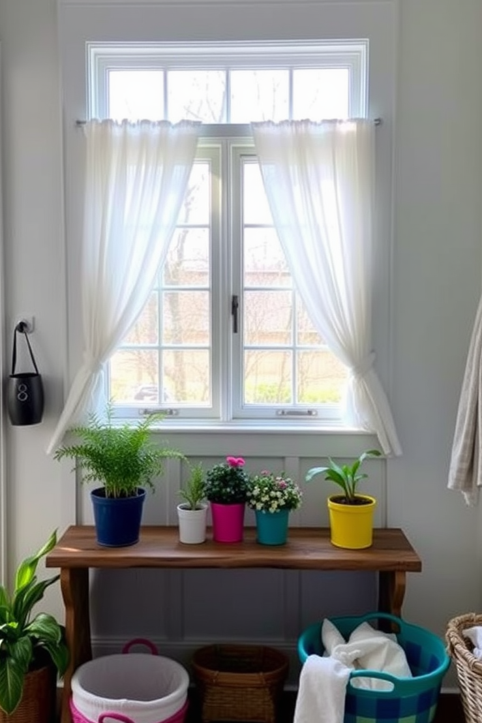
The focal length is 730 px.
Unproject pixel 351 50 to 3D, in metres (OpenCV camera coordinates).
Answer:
(0.41, -1.15, 2.69)

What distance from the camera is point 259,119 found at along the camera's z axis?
2.75 meters

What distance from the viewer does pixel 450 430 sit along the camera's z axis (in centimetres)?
270

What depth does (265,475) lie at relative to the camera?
2548 mm

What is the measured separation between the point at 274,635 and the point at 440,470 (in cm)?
88

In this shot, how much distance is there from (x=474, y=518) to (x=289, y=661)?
2.80ft

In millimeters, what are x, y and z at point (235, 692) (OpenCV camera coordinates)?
(-20, 1106, 2467)

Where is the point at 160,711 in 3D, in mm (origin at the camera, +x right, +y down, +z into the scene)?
(-236, 1026, 2161)

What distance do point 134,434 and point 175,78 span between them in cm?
136

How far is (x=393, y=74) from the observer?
2627 millimetres

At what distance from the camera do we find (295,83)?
2.76 m

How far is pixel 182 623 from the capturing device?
278 centimetres

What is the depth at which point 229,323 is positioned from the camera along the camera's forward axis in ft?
9.08

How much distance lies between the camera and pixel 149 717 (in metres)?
2.15

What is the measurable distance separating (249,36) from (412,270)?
1.03 meters

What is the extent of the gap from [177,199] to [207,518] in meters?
1.17

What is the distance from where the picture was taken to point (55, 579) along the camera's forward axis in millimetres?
2423

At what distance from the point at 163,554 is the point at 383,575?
2.65ft
